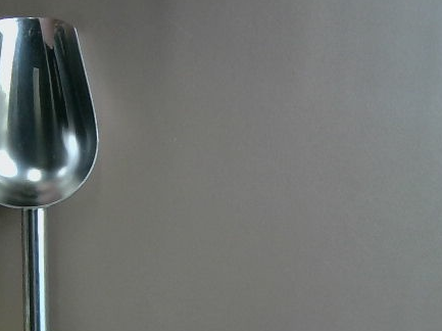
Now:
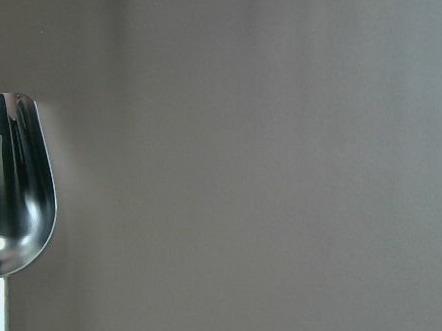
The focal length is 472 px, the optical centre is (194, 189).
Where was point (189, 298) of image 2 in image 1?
[219, 236]
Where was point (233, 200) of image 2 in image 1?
[267, 141]
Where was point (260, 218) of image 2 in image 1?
[292, 160]
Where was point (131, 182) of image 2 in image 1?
[166, 118]
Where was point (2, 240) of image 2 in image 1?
[38, 171]
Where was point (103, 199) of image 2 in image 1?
[138, 135]
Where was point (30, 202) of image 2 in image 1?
[68, 134]
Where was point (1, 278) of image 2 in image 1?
[40, 209]
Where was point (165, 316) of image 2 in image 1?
[195, 252]
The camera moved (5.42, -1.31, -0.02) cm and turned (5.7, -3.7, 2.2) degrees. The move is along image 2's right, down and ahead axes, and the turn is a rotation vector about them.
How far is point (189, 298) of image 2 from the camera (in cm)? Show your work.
Match in image 1: (219, 236)
Lens distortion: small
Corrected for the turn = (219, 236) rotated by (-5.7, 3.7, -2.2) degrees = (253, 283)
Shift in x = 253 - 189 = 64 px
Pixels from centre = 253 - 194 = 59 px
Depth = (focal length · move right - pixels from centre · move ahead) / shift = (472 · 5.42 - 59 · (-0.02)) / 64 = (2558.24 - (-1.18)) / 64 = 2559.42 / 64 = 40.0 cm
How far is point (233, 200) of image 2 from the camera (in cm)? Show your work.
Match in image 1: (267, 141)
Lens distortion: small
Corrected for the turn = (267, 141) rotated by (-5.7, 3.7, -2.2) degrees = (297, 184)
Shift in x = 297 - 233 = 64 px
Pixels from centre = 297 - 194 = 103 px
Depth = (focal length · move right - pixels from centre · move ahead) / shift = (472 · 5.42 - 103 · (-0.02)) / 64 = (2558.24 - (-2.06)) / 64 = 2560.3 / 64 = 40.0 cm
